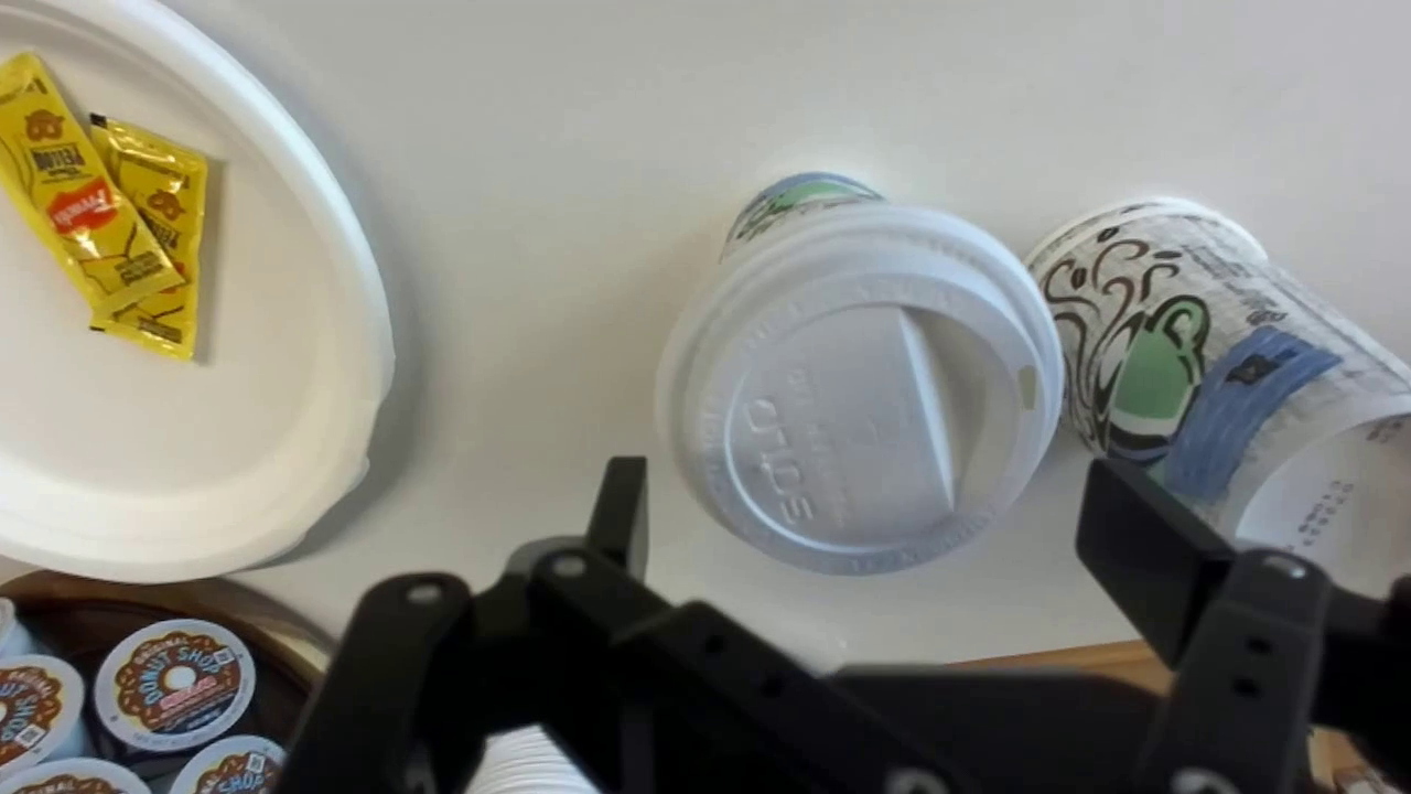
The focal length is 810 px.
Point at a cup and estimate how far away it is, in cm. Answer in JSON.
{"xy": [1231, 387], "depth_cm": 19.5}
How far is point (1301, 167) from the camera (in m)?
0.267
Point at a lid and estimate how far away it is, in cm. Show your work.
Location: (173, 685)
Edges: (174, 620), (174, 750)
Apparent size = 750 - 620 = 130 px
Real size ~ 4.9 cm
Distance from the camera = focal length * real size / apparent size = 810 * 4.9 / 130 = 30.5 cm
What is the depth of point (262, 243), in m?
0.278
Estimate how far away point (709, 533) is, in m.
0.337
